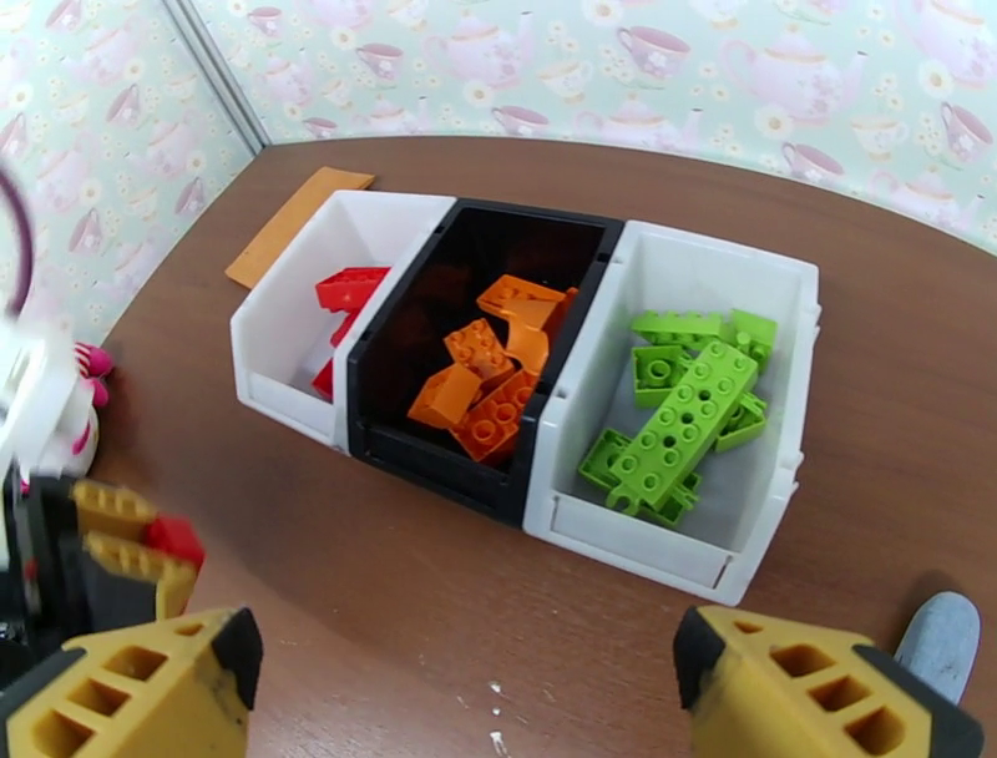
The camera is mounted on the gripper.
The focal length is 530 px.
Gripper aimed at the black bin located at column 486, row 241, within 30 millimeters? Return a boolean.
True

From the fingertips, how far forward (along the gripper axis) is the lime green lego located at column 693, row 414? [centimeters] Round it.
About 16 centimeters

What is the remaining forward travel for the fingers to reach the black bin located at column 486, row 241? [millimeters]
About 304 millimeters

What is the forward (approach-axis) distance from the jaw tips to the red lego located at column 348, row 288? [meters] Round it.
About 0.29 meters

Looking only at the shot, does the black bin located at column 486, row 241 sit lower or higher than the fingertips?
Higher

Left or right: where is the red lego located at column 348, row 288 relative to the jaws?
Left

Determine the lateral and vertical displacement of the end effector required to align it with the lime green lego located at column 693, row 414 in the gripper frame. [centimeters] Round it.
11 centimeters to the right; 5 centimeters down

